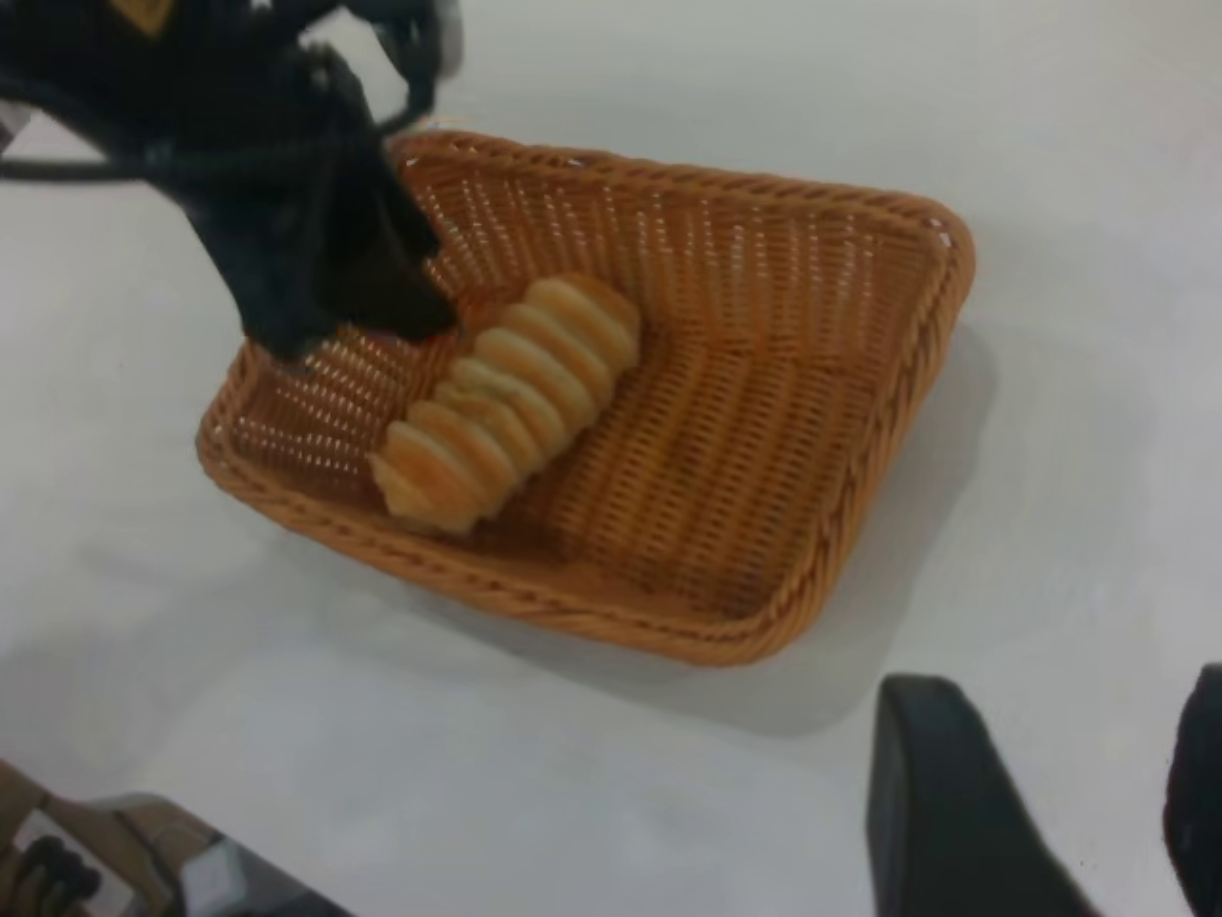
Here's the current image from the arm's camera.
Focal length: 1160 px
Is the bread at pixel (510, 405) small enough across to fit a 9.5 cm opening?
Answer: Yes.
